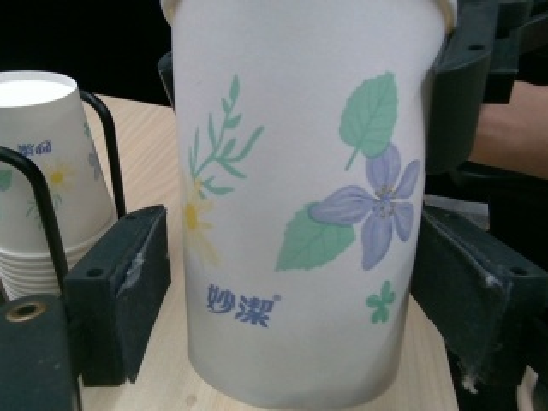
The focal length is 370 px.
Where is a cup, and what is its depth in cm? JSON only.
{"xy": [300, 197], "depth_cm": 6.8}
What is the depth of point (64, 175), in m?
0.186
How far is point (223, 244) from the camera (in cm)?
7.5
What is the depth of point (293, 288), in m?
0.073
